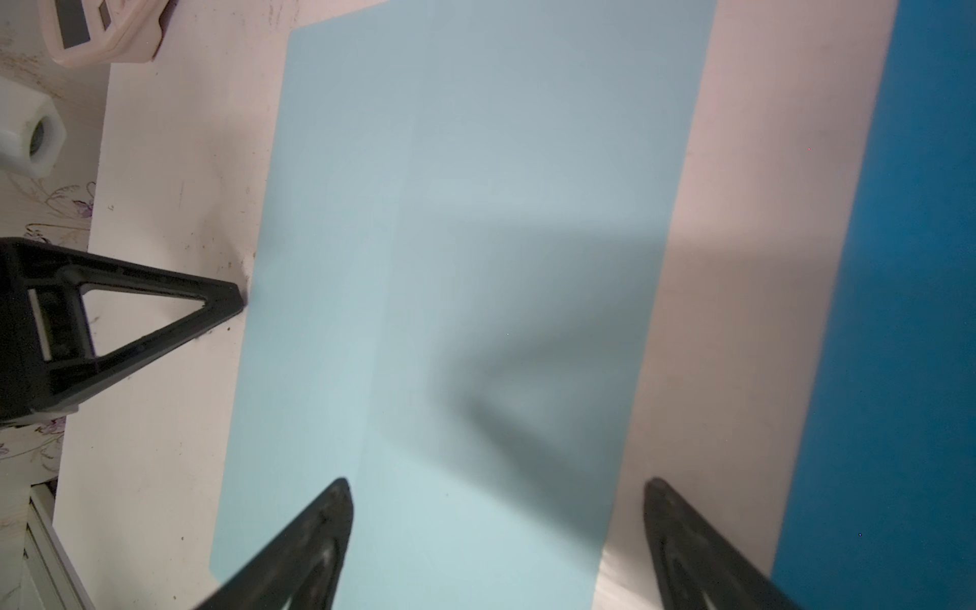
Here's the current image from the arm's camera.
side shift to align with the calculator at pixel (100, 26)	left 304 mm
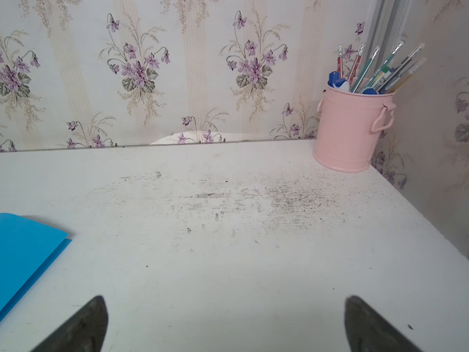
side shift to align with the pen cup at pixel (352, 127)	right 197 mm
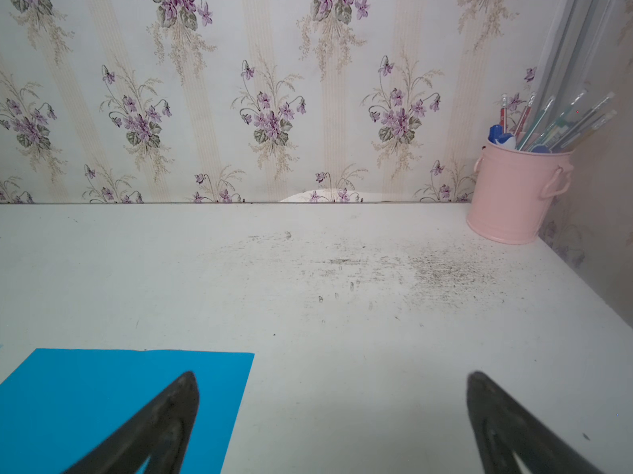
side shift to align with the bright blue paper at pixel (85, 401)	left 196 mm
